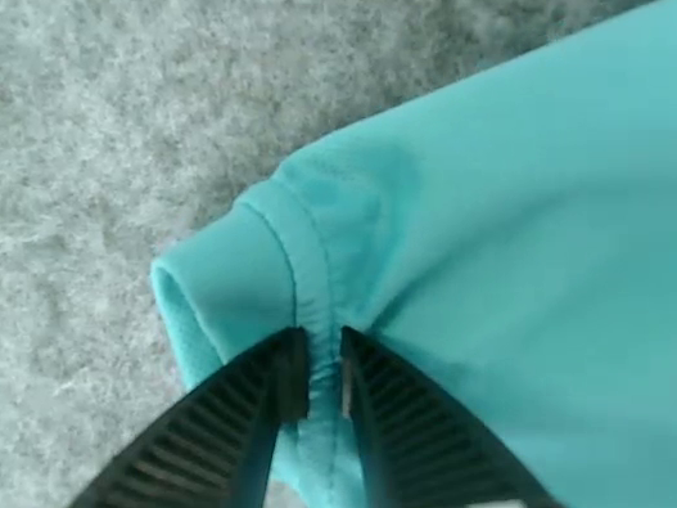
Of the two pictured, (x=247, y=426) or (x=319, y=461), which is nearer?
(x=247, y=426)

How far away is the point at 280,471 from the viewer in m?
0.130

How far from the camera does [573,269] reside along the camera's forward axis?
12.0cm

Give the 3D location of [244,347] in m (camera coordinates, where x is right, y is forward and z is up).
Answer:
(-0.019, 0.120, -0.019)

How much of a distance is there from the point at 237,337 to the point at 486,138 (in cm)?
6.3

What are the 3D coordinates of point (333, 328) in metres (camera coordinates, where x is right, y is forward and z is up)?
(-0.001, 0.121, -0.016)

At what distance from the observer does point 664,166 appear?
11.4 cm

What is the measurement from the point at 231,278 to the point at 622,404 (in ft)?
0.285

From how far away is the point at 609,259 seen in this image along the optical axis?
4.71 inches

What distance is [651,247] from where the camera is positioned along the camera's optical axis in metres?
0.119

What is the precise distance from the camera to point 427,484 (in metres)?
0.085

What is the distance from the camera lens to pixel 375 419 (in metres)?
0.098

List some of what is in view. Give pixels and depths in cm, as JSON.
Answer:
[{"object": "teal shirt", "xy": [533, 238], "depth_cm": 11.8}]

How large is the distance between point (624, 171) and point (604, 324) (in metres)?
0.032

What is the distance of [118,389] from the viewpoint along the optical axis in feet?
0.430

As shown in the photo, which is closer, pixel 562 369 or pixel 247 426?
pixel 247 426

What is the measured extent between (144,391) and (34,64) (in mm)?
72
